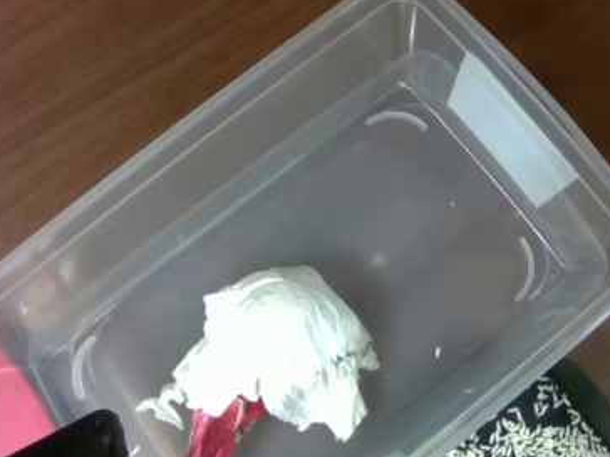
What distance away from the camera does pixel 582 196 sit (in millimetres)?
245

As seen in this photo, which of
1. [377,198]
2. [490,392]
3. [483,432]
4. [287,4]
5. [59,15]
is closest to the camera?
[490,392]

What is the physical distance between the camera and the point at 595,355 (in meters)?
0.303

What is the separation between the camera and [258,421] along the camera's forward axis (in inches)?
12.89

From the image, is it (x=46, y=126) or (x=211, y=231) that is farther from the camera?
(x=46, y=126)

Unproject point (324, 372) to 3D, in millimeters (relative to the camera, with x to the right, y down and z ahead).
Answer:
(11, 80, 300)

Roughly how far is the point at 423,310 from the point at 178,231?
15.8cm

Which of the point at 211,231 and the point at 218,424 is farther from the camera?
the point at 211,231

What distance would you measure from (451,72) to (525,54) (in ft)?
0.303

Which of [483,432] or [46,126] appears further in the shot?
[46,126]

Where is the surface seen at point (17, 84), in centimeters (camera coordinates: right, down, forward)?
(-19.3, -9.8, 40.2)

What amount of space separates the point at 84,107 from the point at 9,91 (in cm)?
5.6

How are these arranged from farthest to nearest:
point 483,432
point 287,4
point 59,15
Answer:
point 59,15
point 287,4
point 483,432

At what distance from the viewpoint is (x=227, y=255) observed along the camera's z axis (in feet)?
1.151

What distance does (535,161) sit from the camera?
0.877ft

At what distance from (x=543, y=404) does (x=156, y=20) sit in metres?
0.355

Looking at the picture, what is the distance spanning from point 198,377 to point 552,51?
300 mm

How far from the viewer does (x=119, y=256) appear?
32.9 cm

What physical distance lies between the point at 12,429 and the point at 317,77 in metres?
0.247

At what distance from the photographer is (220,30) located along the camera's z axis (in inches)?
15.09

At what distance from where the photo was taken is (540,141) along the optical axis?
25.1 centimetres

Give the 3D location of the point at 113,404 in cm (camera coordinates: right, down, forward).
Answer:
(-11.4, 10.7, 34.6)

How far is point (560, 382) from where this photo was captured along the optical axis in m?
0.301
